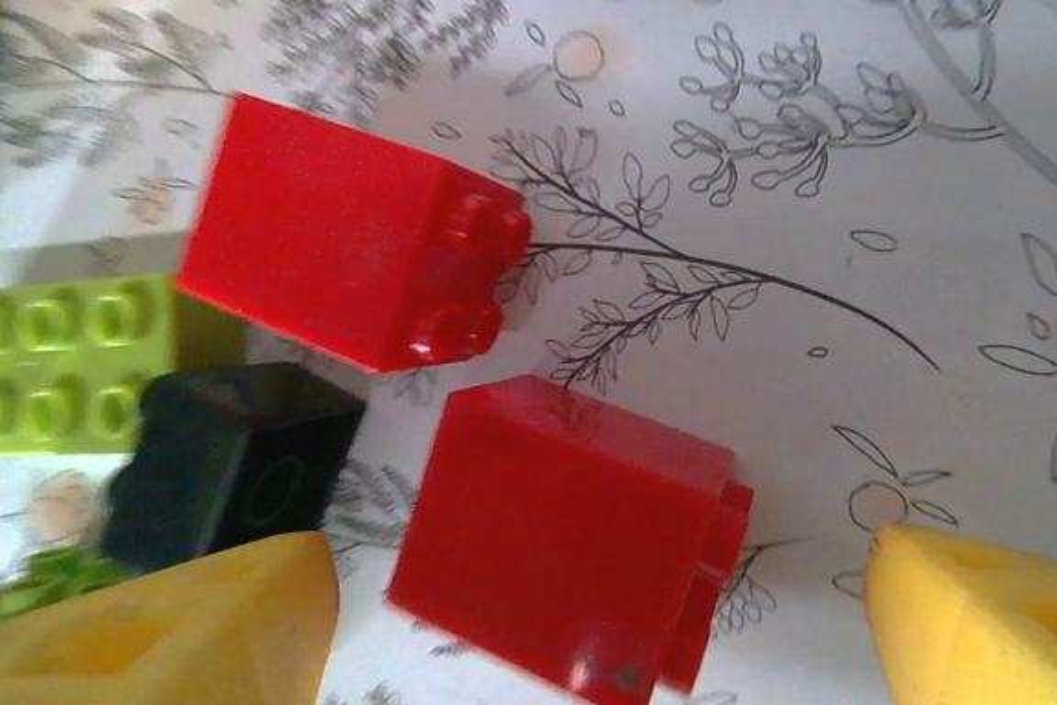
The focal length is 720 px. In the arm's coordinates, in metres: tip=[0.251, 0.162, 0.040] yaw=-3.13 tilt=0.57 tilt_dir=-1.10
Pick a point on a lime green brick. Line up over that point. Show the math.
Lime green brick: pixel (83, 344)
Spot straight below the gripper: (601, 566)
Gap right in the picture ≈ -0.098 m
Gap up in the picture ≈ 0.031 m
Picture right, in the arm's axes = (cos(yaw), sin(yaw)) = (cos(-3.13), sin(-3.13)) = (-1.000, -0.012)
Picture up, in the arm's axes = (-sin(yaw), cos(yaw)) = (0.012, -1.000)
Move = gap right · picture right + gap up · picture up = -0.098 · (-1.000, -0.012) + 0.031 · (0.012, -1.000) = (0.098, -0.030) m
Target = tip + move = (0.251, 0.162) + (0.098, -0.030) = (0.349, 0.132) m
Distance to move = √(0.098² + (-0.030)²) = 0.102 m
Lined up before moving (within 0.02 m)? 0.102 ≥ 0.02, so no
